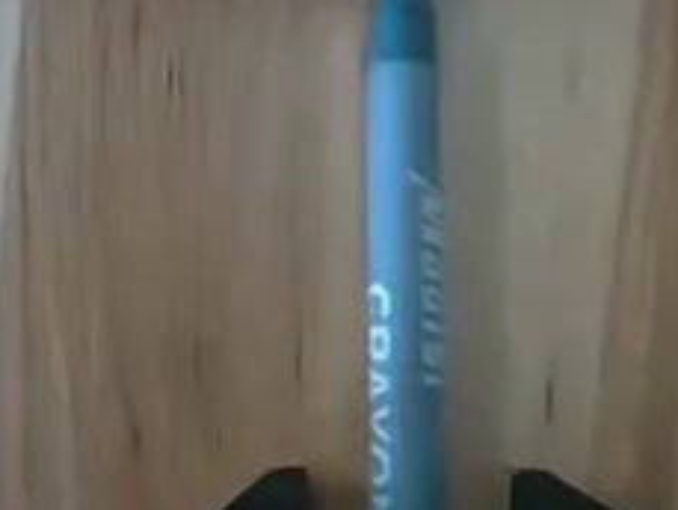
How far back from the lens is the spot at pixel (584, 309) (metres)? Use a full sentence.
The camera is separated from the spot at pixel (584, 309) by 0.10 m.
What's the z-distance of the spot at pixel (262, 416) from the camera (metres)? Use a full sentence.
The depth of the spot at pixel (262, 416) is 0.10 m.
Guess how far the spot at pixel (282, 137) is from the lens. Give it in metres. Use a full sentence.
In camera coordinates, the spot at pixel (282, 137) has a depth of 0.10 m.
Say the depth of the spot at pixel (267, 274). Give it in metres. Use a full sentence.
The spot at pixel (267, 274) appears at a camera distance of 0.10 m.
